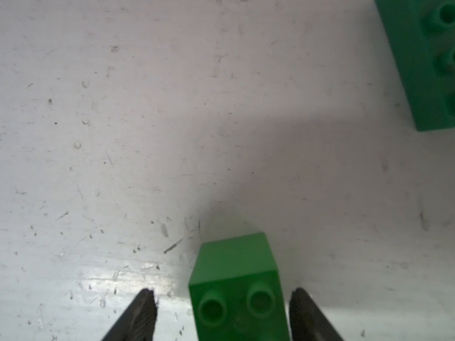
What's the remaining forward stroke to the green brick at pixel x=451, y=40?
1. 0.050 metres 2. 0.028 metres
1
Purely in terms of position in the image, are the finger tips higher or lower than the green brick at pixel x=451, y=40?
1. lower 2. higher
1
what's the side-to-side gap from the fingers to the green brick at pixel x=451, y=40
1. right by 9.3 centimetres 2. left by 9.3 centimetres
1
